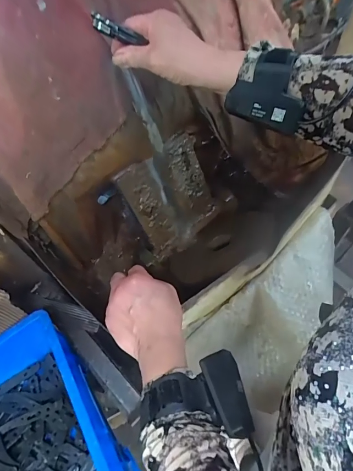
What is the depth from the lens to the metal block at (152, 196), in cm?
58.9
